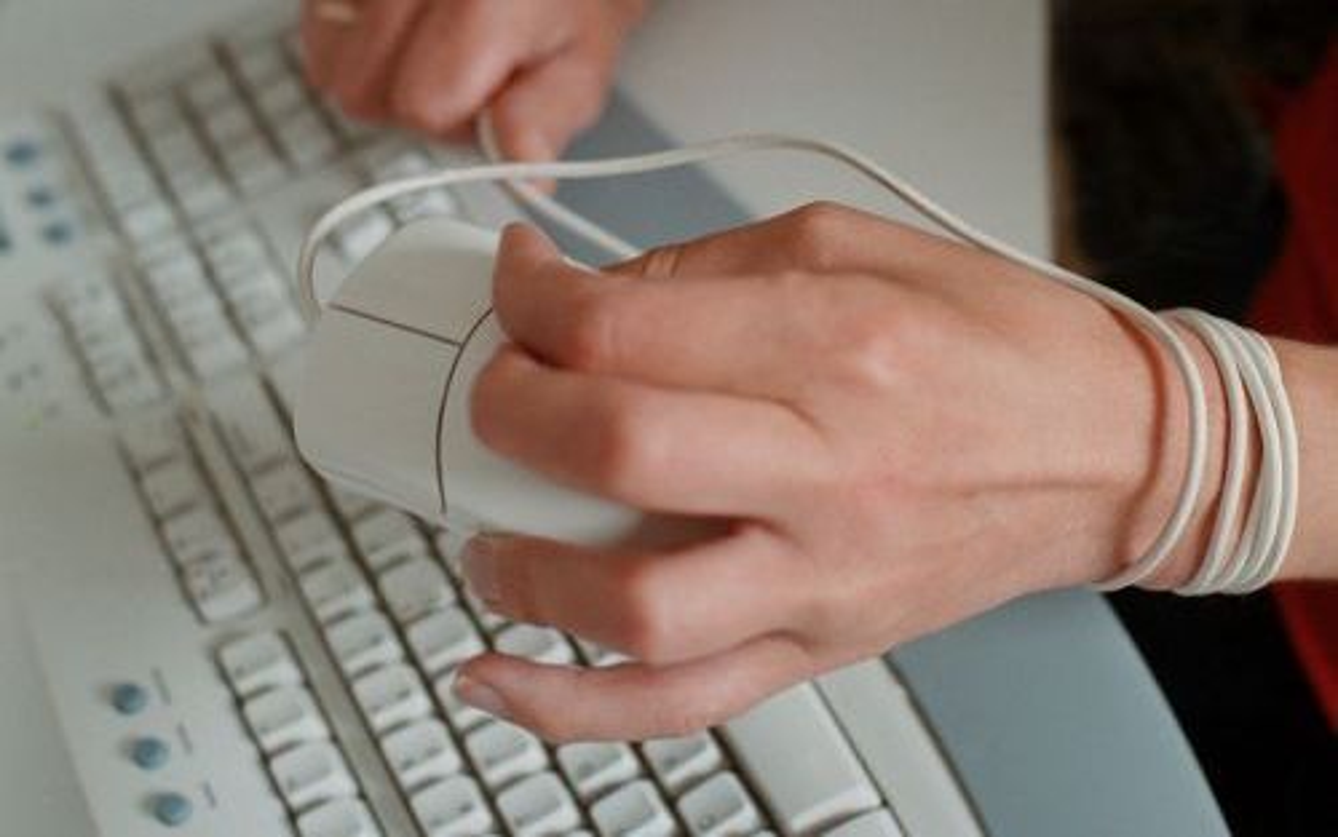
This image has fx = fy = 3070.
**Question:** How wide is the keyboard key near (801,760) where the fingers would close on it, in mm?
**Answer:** 21

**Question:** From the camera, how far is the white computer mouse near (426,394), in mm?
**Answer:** 619

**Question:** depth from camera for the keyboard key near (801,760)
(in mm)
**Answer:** 637

